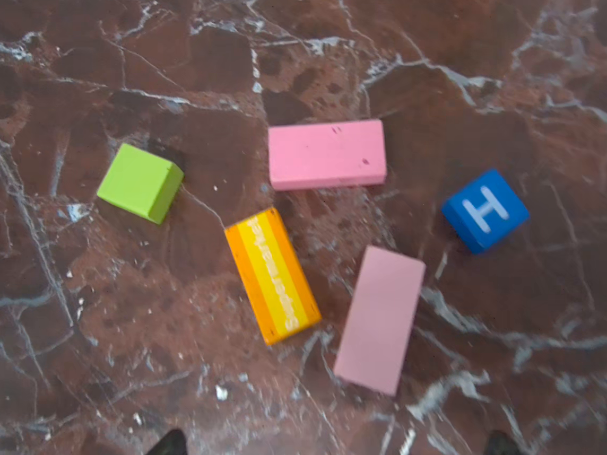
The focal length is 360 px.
Q1. Would pushing the blue cube at (484, 210) to the right, as seen from the camera, move it toward the pink block at (381, 314)?
A1. no

Q2. If this photo were flipped horizontally, which side of the blue cube at (484, 210) would the pink block at (381, 314) appear on, right or left?
A2. right

